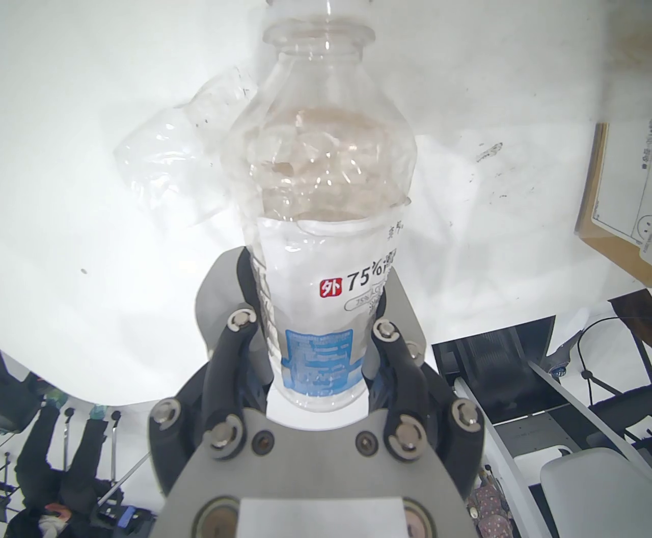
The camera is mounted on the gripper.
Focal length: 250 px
Prompt: Camera-to-spot at [505, 380] range? Answer in inches. Just the number.
Response: 26.6

Prompt: Camera-to-spot at [482, 131] range? Answer in inches. Just the number.
Response: 4.2

Prompt: Camera-to-spot at [226, 194] range? Answer in inches. Just the number.
Response: 4.8

Prompt: Camera-to-spot at [457, 348] range? Answer in inches. Just the number.
Response: 27.2

Prompt: Camera-to-spot at [90, 241] range? Answer in inches. Just the number.
Response: 5.4

Prompt: Camera-to-spot at [273, 236] range? Answer in inches. Just the number.
Response: 2.8

